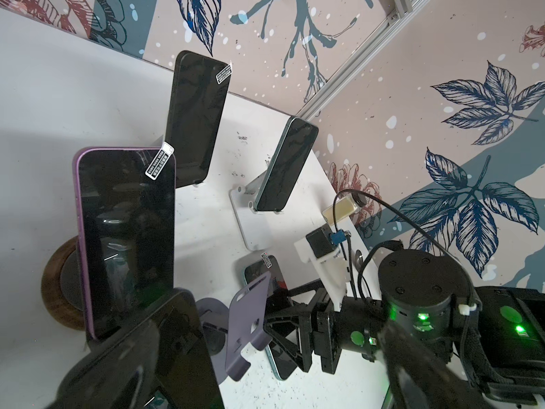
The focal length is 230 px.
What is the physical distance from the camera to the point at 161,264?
0.699ft

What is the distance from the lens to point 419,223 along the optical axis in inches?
26.18

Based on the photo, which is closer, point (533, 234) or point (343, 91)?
point (533, 234)

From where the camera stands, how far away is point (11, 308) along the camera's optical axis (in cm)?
18.1

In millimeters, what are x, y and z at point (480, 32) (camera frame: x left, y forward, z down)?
(-500, 554, -389)

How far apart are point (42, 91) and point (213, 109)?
217mm

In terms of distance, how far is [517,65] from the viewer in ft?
1.695

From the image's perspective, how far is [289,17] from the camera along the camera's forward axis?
1.792ft

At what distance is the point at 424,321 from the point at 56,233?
0.348 meters

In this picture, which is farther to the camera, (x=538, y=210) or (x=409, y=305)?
(x=538, y=210)

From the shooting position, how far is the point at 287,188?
0.386m

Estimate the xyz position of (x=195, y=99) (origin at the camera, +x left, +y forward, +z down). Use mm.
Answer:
(83, 243, -106)

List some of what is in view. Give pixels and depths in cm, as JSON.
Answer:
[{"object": "purple-edged phone", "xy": [127, 241], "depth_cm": 17.9}]

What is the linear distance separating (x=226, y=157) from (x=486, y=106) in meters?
0.628

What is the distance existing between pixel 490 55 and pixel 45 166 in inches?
34.22

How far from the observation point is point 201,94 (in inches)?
9.67

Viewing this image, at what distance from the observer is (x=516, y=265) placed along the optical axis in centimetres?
54.4

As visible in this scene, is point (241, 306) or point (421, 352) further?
point (241, 306)
